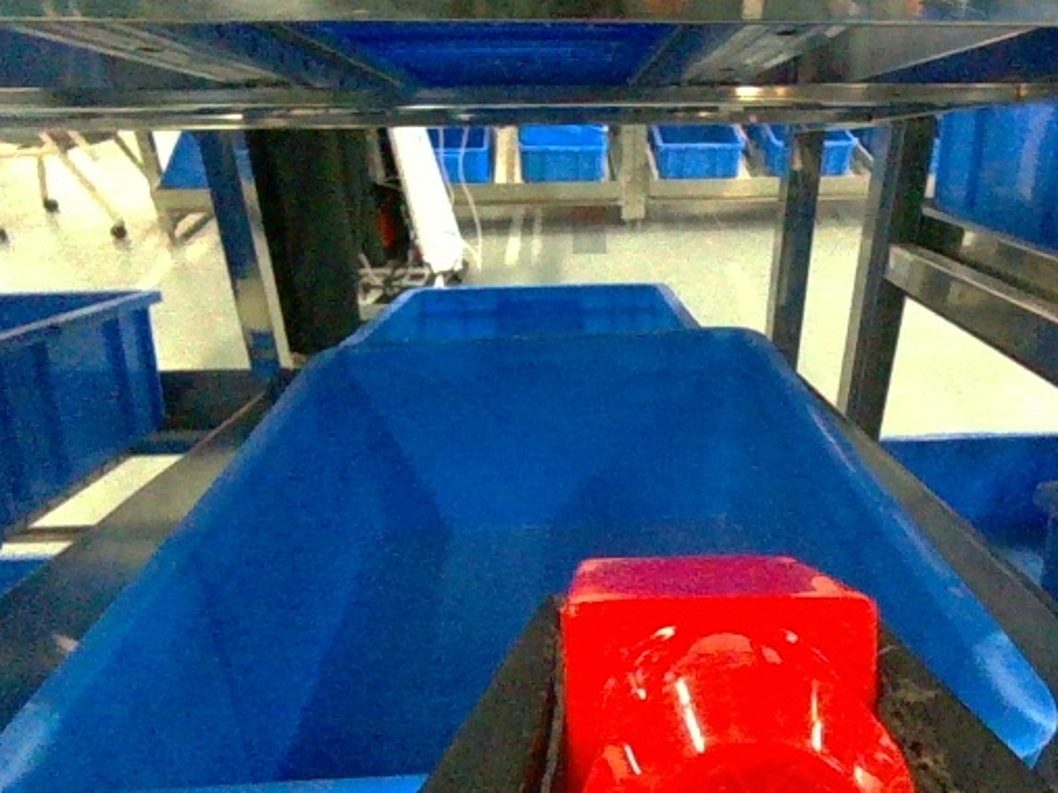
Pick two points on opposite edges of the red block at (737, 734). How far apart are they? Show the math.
Actual span ≈ 2.9 cm
Edges: (569, 734), (886, 734)
Span in the image = 886 - 569 = 317 px
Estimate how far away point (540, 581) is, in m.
0.617
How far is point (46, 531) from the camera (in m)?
0.893
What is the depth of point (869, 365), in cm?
103.7
